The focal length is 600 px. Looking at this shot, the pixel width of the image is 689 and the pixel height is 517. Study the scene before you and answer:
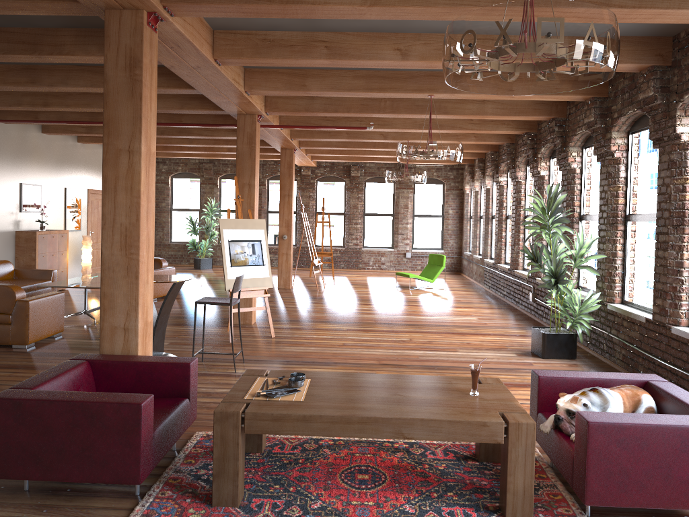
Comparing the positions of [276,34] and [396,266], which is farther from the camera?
[396,266]

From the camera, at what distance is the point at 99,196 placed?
1444cm

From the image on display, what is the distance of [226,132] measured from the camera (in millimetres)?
11649

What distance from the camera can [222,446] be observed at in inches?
129

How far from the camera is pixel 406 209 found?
17844mm

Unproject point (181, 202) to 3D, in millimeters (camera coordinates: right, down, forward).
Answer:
(-4999, -857, 18262)

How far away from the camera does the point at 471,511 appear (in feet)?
10.8

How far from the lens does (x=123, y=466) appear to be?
3220 millimetres

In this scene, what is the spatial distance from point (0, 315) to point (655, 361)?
23.4 feet

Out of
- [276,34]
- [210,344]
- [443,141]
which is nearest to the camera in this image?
[276,34]

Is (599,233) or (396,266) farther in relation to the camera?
(396,266)

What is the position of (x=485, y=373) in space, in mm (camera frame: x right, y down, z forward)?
(1502, 1516, 6350)

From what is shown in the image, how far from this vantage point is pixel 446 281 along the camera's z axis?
611 inches

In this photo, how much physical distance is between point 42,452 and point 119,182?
1889 millimetres

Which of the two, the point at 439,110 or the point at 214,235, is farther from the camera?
the point at 214,235

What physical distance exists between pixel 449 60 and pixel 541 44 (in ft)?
1.47

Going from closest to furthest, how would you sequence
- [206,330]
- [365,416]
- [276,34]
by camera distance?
[365,416]
[276,34]
[206,330]

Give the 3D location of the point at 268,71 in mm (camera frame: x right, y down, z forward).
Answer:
(-913, -1928, 7190)

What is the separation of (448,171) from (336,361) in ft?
39.1

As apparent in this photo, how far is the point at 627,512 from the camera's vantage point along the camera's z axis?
3.37 meters

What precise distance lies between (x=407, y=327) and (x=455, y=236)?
931cm

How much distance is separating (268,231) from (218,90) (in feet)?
36.9

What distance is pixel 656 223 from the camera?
19.3 feet
